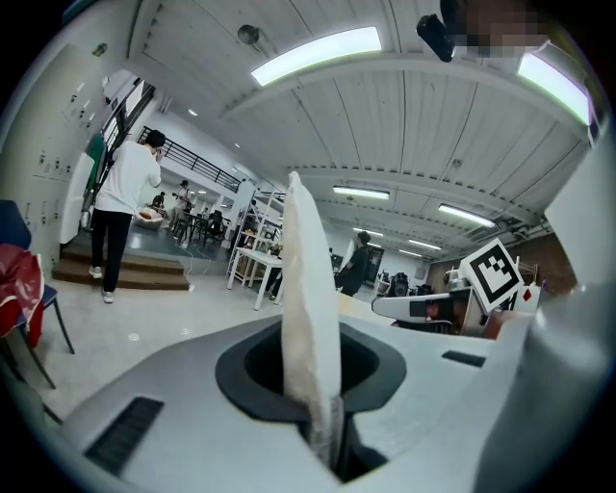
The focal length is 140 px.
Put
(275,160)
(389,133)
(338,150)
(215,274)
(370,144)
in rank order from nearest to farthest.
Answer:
(389,133) → (370,144) → (338,150) → (215,274) → (275,160)

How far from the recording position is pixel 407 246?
183.44 inches

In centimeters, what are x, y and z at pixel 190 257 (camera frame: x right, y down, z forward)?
(-200.7, 25.4, 215.6)

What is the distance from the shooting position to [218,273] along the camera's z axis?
2.678 metres

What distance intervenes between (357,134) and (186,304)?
3198 millimetres

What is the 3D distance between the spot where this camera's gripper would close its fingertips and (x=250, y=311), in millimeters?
2118

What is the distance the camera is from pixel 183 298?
1.454 metres

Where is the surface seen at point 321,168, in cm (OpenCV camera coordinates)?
(36.9, -164.2, 296.3)

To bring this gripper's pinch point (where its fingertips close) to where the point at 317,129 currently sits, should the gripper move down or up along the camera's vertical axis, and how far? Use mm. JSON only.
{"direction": "up", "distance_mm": 1813}

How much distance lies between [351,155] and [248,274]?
296.0cm

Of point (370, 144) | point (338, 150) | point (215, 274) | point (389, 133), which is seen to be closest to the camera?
point (389, 133)

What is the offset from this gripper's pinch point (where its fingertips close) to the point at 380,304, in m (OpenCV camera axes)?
(0.099, 0.034, 0.074)

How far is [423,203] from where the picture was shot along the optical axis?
2.812 m

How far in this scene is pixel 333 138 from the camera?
1.997 metres

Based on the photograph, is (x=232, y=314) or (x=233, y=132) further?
(x=233, y=132)

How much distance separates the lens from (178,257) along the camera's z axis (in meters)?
1.970

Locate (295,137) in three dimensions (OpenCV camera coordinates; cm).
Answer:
(-17.5, -185.5, 221.7)

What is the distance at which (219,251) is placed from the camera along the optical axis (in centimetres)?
355.4

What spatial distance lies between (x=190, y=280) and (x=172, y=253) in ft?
1.894

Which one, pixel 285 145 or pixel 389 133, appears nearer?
pixel 389 133

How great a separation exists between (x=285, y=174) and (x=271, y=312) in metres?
3.159

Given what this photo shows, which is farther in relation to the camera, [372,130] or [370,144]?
[370,144]

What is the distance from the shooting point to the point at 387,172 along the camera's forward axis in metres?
2.343

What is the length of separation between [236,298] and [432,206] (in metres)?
4.469

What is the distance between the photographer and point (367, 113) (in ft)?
4.451

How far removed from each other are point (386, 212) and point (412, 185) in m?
2.000

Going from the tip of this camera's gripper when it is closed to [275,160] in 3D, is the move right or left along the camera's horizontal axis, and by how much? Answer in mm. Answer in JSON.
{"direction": "left", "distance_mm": 696}
